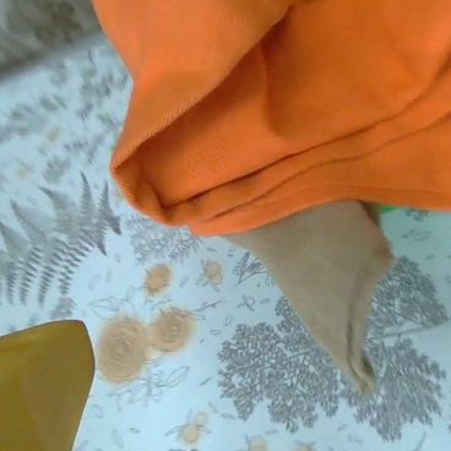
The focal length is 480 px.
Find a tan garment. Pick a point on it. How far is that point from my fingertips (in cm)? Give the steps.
Where the fingertips would meet: at (293, 341), depth ≈ 9.3 cm
Tan garment: at (327, 264), depth ≈ 20.9 cm
Ahead = object depth − fingertip depth = 20.9 − 9.3 = 11.6 cm
Right of the fingertips ≈ 1.6 cm
Down from the fingertips ≈ 1.0 cm
Distance = √(ahead² + right² + down²) = √(11.6² + 1.6² + 1.0²) = 11.8 cm
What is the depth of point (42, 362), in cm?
7.6
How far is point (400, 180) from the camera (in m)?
0.213
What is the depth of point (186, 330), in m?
0.336
